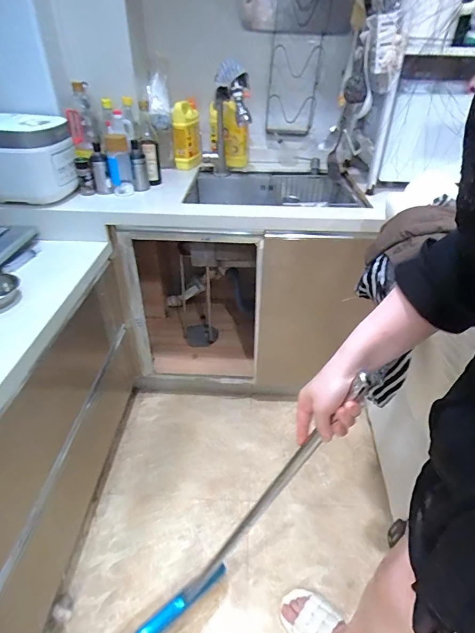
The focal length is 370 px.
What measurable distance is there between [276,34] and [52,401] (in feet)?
5.47

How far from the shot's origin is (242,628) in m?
0.96

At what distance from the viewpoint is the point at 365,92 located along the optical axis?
3.638 feet

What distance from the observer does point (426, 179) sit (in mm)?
1202

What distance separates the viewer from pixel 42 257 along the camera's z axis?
103.1 cm

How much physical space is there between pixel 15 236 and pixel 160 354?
0.72 metres

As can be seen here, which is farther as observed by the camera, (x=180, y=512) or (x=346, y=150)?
(x=346, y=150)

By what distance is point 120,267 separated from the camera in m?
1.23

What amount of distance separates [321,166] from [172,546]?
4.744 ft

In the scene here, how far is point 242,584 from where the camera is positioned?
1.04m

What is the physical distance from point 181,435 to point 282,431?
1.276ft

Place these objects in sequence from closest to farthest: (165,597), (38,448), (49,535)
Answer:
(165,597)
(49,535)
(38,448)

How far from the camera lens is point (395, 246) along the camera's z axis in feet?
2.17

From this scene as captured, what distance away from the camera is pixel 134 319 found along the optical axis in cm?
133.5

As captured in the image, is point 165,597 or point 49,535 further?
point 49,535

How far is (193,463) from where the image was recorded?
4.363ft

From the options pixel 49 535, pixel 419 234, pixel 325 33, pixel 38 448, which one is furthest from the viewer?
pixel 38 448

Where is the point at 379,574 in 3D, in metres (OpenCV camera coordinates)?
(0.255, 0.461, 0.661)

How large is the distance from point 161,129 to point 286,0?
1.957ft

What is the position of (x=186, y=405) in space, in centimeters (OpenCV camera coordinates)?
(-21.1, 36.8, 153.3)

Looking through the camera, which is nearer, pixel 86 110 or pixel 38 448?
pixel 86 110

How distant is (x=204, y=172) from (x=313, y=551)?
1.37 m

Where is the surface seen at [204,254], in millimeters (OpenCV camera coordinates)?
(-114, -213, 1266)
